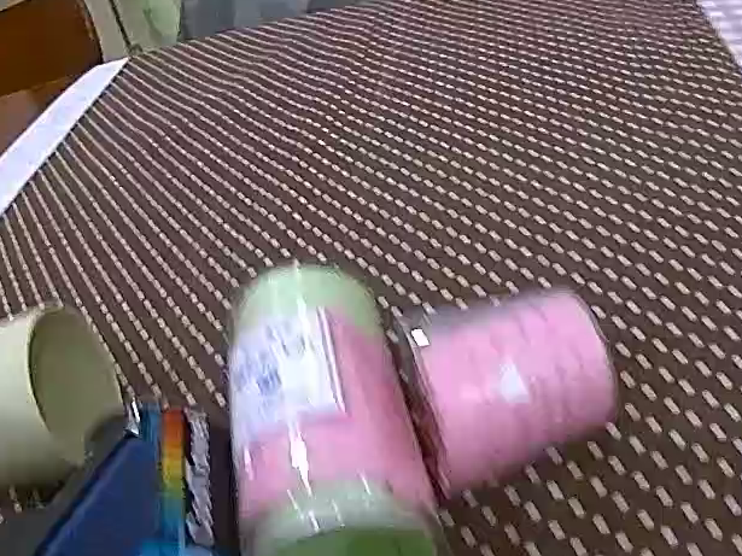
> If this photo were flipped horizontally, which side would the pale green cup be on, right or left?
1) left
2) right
2) right
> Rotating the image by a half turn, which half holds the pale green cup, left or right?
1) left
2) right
2) right
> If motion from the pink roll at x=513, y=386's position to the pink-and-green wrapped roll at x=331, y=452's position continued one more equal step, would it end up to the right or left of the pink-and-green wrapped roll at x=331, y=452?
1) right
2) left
2) left
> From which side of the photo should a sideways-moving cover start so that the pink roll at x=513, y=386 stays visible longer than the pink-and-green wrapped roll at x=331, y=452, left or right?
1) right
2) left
2) left
